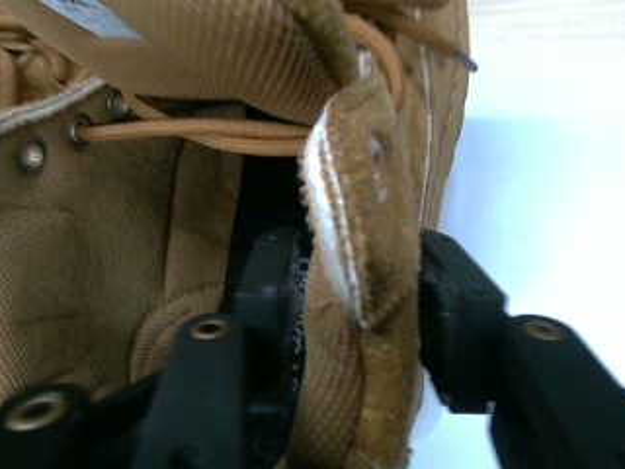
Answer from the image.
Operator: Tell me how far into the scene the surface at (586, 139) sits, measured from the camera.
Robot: ~33.4 centimeters
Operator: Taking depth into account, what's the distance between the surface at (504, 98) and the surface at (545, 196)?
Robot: ~8.8 centimeters
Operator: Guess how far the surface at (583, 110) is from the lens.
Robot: ~33.6 centimeters
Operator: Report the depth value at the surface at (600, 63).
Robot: ~33.5 centimeters
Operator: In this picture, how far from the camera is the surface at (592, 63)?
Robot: ~33.7 centimeters
